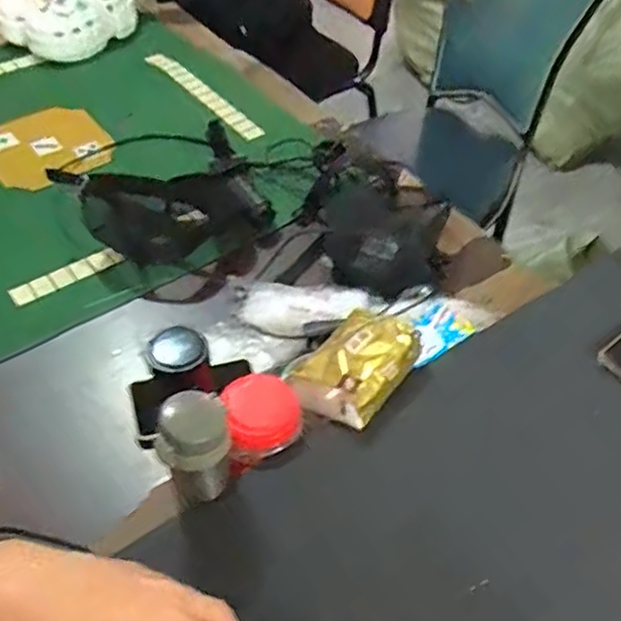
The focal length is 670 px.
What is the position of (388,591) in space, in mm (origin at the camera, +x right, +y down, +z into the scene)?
(91, 329, 756)

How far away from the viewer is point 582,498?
760mm

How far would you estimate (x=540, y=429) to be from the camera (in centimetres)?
76.5

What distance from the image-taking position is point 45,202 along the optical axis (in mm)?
1122

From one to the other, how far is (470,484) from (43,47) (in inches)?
48.00

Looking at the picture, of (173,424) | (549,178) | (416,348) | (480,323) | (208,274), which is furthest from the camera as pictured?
(549,178)

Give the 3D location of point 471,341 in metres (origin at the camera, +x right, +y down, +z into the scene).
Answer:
(0.200, 0.039, 0.828)

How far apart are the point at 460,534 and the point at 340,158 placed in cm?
64.1

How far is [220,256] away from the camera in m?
1.088

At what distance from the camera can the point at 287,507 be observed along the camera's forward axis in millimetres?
725

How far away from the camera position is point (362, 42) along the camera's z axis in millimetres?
2144

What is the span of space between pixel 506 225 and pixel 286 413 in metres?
1.438

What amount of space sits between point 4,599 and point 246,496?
38.8cm

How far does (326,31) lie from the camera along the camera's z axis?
6.821 ft

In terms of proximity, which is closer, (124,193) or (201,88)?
(124,193)

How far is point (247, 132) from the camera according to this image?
130.0 centimetres

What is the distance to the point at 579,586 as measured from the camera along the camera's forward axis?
2.443 feet

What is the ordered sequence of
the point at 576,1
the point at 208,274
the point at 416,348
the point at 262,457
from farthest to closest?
the point at 576,1
the point at 208,274
the point at 416,348
the point at 262,457

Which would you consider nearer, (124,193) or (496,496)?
(496,496)

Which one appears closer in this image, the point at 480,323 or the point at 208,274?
the point at 480,323

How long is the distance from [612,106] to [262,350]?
1819mm

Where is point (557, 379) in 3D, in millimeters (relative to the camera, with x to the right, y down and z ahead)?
(285, 80, 762)

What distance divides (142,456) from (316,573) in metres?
0.271
